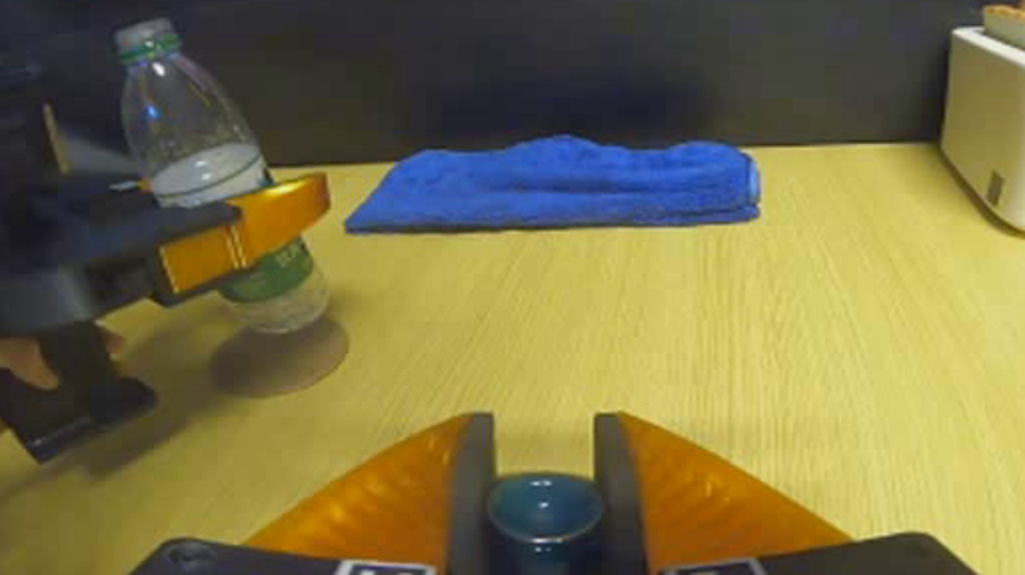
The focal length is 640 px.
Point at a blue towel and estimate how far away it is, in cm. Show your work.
Position in the image: (560, 180)
Endpoints: (379, 186), (759, 177)
Size in the image = sqrt((759 - 379)^2 + (186 - 177)^2) = 380 px
Real size: about 37.1 cm
Distance = focal length * real size / size in the image = 640 * 37.1 / 380 = 62.5 cm
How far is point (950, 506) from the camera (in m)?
0.22
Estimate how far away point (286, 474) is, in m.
0.30
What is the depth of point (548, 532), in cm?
9.6
